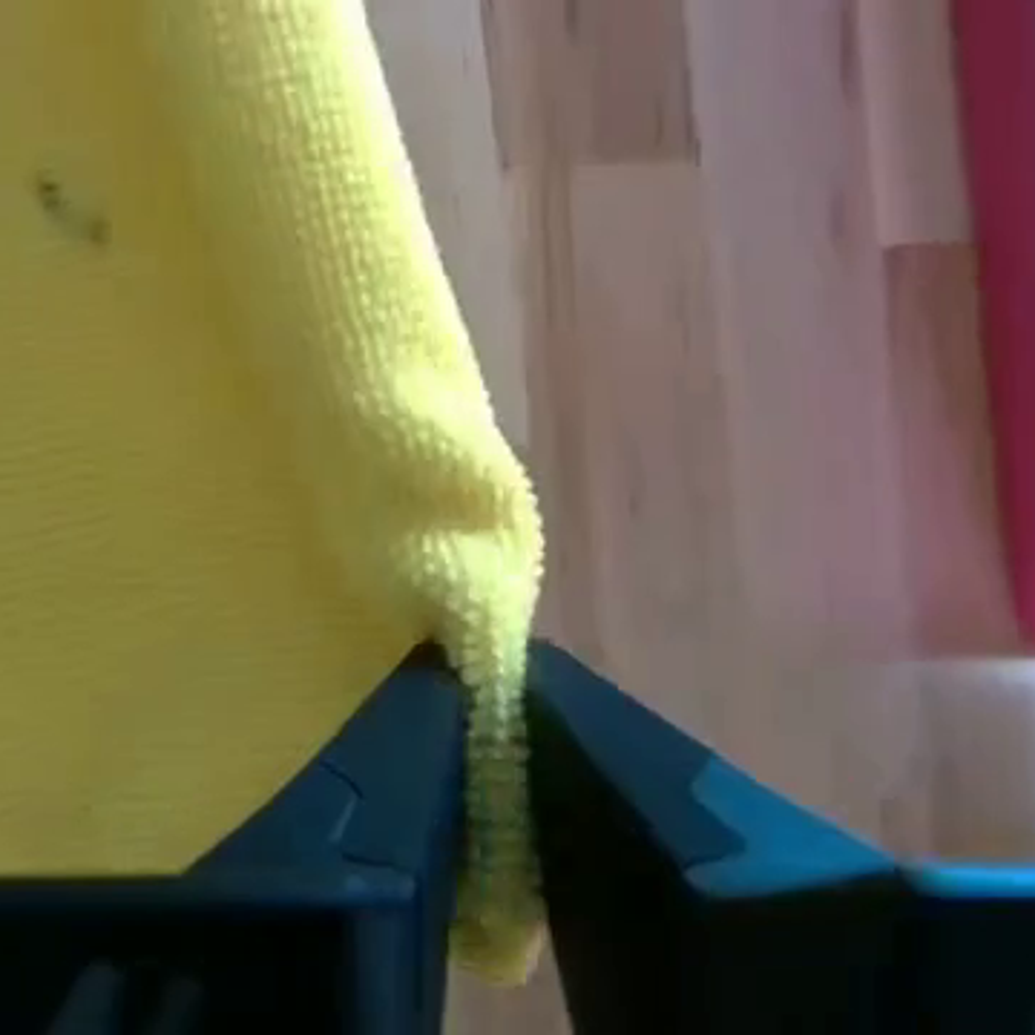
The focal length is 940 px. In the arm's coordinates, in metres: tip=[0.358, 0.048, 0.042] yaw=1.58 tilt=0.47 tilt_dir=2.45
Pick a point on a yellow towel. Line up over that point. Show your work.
Yellow towel: at (490, 587)
Where the gripper would land: (367, 631)
Error right in the image ≈ -0.004 m
Error up in the image ≈ 0.011 m
Image right, in the arm's axes = (cos(yaw), sin(yaw)) = (cos(1.58), sin(1.58)) = (-0.009, 1.000)
Image up, in the arm's axes = (-sin(yaw), cos(yaw)) = (-1.000, -0.009)
Move = error right × image right + error up × image up = -0.004 × (-0.009, 1.000) + 0.011 × (-1.000, -0.009) = (-0.011, -0.004) m
Goal = tip + move = (0.358, 0.048) + (-0.011, -0.004) = (0.347, 0.044) m
Distance to move = √((-0.011)² + (-0.004)²) = 0.012 m
Lined up before moving (within 0.02 m)? 0.012 < 0.02, so yes
